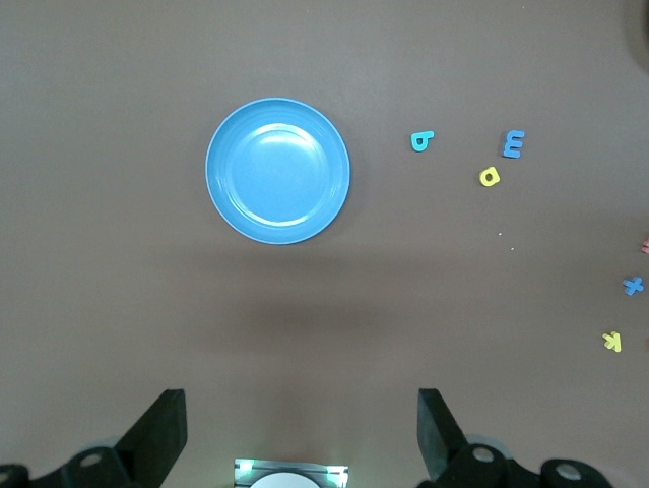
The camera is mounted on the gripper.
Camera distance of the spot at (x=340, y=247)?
23.1in
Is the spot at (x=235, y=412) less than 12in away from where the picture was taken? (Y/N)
N
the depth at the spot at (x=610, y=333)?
24.2in
